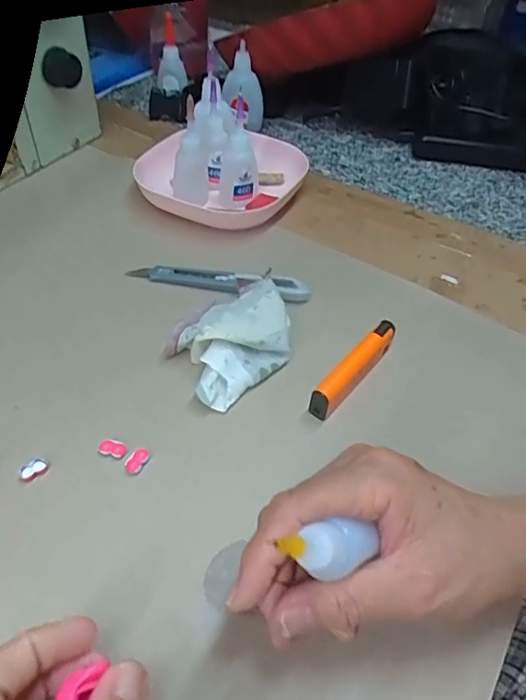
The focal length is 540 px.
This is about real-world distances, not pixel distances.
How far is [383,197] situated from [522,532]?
0.36 metres

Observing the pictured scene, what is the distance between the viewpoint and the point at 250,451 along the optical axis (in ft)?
1.04

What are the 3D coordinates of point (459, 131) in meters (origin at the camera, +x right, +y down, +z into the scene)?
(0.205, -0.228, 0.568)

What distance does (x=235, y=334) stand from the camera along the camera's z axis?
33.8 centimetres

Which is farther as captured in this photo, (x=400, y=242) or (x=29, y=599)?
(x=400, y=242)

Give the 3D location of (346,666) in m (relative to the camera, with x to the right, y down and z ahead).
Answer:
(0.037, 0.140, 0.240)

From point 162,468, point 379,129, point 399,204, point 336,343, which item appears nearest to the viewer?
point 162,468

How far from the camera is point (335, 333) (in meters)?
0.45

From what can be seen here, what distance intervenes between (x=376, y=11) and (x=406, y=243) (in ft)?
0.78

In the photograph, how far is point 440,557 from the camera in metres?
0.21

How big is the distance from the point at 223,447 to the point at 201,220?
209mm

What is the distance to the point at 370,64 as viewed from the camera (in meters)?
0.56

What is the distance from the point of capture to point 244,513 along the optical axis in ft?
0.96

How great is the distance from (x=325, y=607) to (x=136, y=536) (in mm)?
117

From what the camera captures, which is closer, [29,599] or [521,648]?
[29,599]

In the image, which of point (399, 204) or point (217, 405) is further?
point (399, 204)

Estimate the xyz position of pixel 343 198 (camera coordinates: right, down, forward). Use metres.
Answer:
(0.075, -0.141, 0.507)

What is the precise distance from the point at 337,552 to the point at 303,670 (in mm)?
77

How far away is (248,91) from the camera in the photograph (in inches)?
22.24

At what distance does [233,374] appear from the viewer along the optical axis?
0.33 meters

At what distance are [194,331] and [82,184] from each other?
269mm

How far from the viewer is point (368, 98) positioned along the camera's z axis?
23.32 inches

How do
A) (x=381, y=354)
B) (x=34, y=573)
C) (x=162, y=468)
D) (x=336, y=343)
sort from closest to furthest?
(x=34, y=573) → (x=162, y=468) → (x=381, y=354) → (x=336, y=343)
